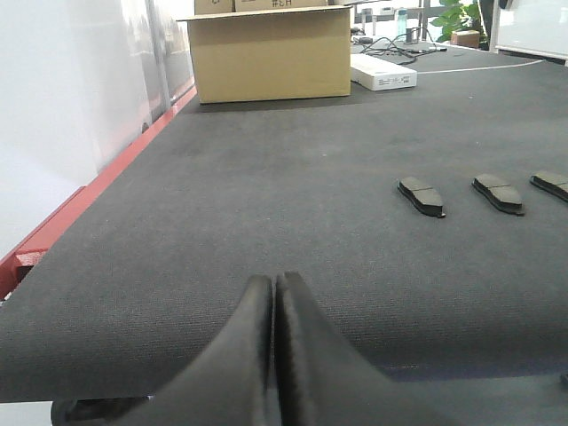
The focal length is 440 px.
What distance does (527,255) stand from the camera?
46.3 centimetres

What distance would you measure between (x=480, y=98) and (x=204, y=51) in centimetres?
76.5

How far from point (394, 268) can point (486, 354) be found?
113 mm

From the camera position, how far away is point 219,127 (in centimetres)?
105.8

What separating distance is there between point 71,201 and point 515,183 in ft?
2.172

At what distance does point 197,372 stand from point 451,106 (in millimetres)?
1139

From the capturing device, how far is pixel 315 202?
0.613 m

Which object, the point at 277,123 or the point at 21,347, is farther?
the point at 277,123

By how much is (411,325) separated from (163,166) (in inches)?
21.75

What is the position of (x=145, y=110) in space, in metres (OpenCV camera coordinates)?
(-0.340, -0.222, 1.161)

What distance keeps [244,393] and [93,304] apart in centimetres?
41.6

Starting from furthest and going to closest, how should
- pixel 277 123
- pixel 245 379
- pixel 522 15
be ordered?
pixel 522 15
pixel 277 123
pixel 245 379

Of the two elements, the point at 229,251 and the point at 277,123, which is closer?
the point at 229,251

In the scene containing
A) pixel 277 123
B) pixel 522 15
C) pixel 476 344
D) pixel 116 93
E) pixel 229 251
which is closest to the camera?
pixel 476 344

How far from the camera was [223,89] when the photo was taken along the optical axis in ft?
4.292

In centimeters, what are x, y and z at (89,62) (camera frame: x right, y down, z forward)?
(-35.8, -25.7, 85.6)

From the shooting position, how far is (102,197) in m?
0.684

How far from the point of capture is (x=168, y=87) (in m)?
1.423

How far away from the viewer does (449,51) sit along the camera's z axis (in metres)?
2.145

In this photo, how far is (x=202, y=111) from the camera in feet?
4.069

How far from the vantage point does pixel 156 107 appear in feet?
4.162

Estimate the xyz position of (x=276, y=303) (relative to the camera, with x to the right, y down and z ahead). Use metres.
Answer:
(0.001, 0.027, 0.108)

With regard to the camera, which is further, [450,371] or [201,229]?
[201,229]
